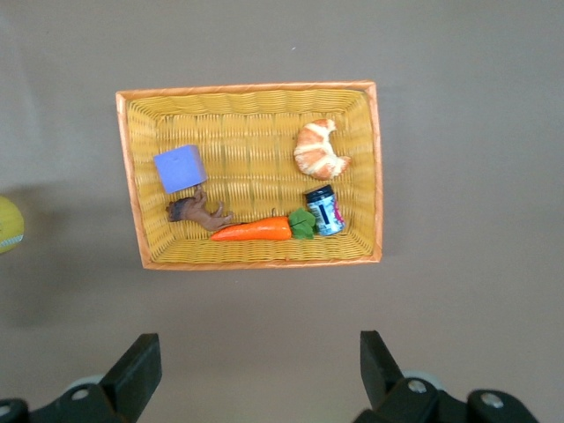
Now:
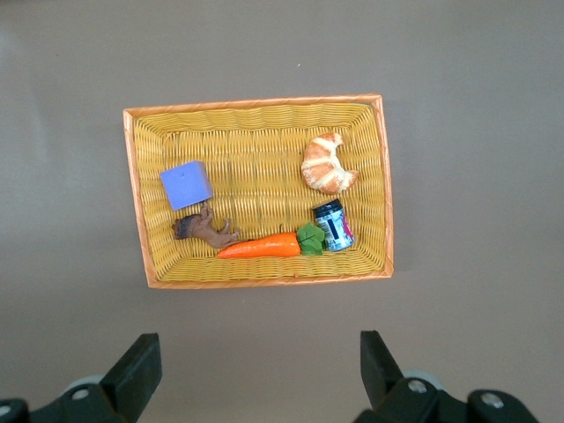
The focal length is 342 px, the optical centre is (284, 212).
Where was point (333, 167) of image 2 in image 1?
[325, 154]
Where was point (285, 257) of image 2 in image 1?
[276, 241]
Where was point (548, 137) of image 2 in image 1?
[539, 127]
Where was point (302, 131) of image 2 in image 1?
[296, 116]
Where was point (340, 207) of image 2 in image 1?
[332, 193]
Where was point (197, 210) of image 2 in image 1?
[191, 193]
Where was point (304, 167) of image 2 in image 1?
[297, 153]
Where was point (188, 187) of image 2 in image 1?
[181, 171]
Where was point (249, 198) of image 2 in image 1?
[243, 182]
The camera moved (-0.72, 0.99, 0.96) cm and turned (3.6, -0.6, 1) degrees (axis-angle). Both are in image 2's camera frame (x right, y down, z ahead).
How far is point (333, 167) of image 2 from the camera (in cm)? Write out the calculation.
Same point in image 1: (325, 154)
Lens distortion: small
Without the rotation = (325, 154) rotated by (-3.6, 0.6, -1) degrees = (327, 175)
Disparity in y = 175 - 167 = 8 px, too small to triangulate
Estimated depth ≈ 54.3 cm
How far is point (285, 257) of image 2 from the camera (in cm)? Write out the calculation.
Same point in image 1: (276, 241)
Lens distortion: small
Without the rotation = (276, 241) rotated by (-3.6, 0.6, -1) degrees = (280, 263)
Disparity in y = 263 - 257 = 6 px, too small to triangulate
Estimated depth ≈ 57.9 cm
